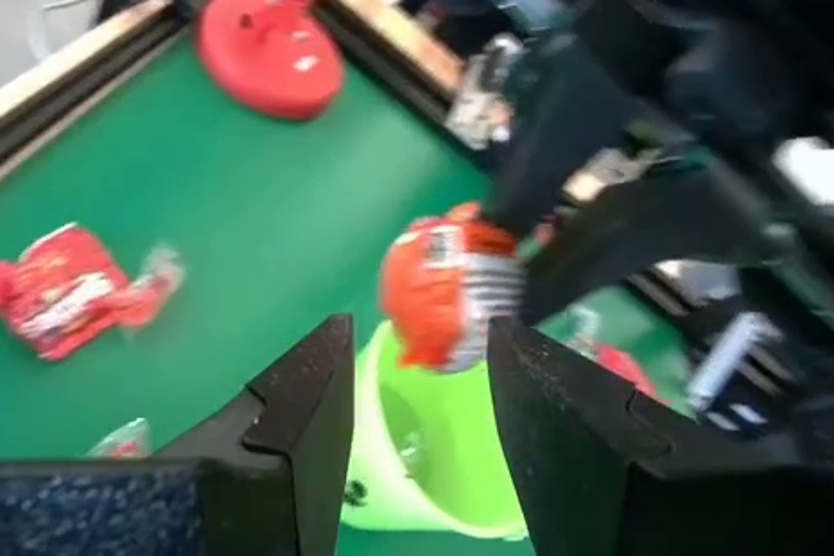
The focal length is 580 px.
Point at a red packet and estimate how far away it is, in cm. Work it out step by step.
Pixel: (61, 295)
Opposite edges: (56, 232), (103, 331)
Apparent size = √((103 − 56)² + (331 − 232)²) = 110 px
Real size ≈ 7.3 cm
Distance from the camera = focal length × real size ÷ apparent size = 580 × 7.3 ÷ 110 = 38.5 cm
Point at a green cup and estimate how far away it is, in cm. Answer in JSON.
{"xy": [460, 492], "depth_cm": 40.9}
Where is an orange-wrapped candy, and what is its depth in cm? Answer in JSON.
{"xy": [451, 268], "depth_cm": 12.8}
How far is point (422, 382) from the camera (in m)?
0.463
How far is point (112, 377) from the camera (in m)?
0.358
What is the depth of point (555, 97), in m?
0.137
